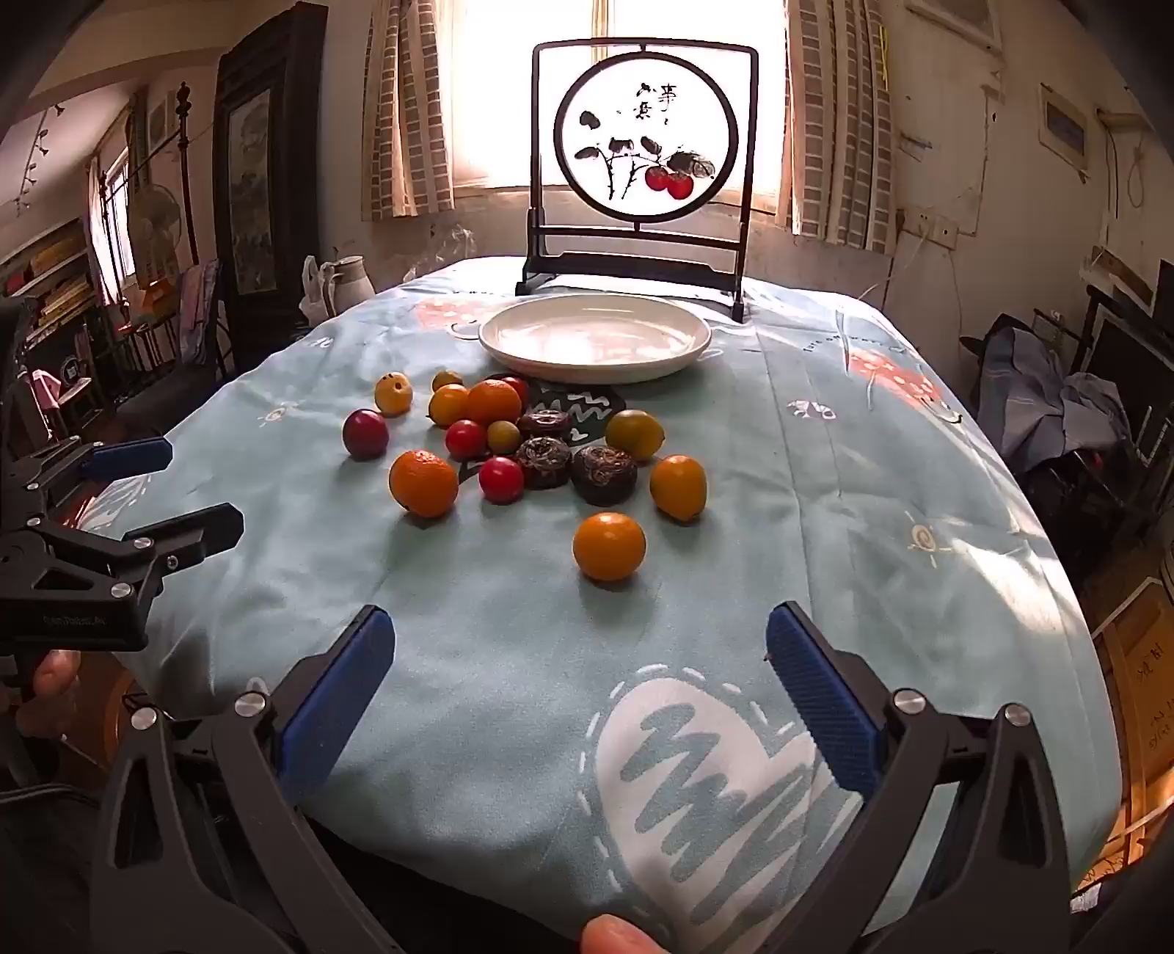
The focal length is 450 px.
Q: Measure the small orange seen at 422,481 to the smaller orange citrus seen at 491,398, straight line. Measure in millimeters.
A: 107 millimeters
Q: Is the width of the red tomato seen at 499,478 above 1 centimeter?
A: yes
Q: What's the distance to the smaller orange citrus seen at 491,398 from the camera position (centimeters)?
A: 34.6 centimeters
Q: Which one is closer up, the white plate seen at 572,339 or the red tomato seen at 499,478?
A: the red tomato
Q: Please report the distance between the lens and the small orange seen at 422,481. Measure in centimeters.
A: 26.5 centimeters
